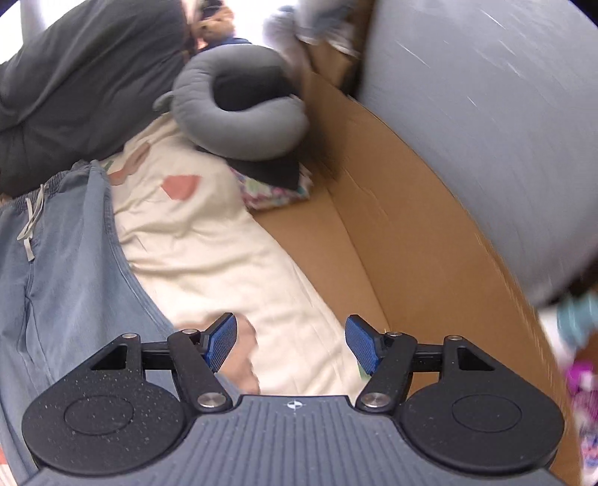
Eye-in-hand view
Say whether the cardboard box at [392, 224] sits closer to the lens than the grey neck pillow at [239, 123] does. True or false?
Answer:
True
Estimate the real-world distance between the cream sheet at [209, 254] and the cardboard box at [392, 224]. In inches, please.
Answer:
That's roughly 10.9 in.
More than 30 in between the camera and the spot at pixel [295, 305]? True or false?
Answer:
False
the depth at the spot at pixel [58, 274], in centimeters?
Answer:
Estimated at 36.5 cm.
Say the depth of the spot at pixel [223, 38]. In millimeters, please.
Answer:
I'd estimate 505 mm.
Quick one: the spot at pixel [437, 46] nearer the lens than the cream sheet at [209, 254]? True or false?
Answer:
True
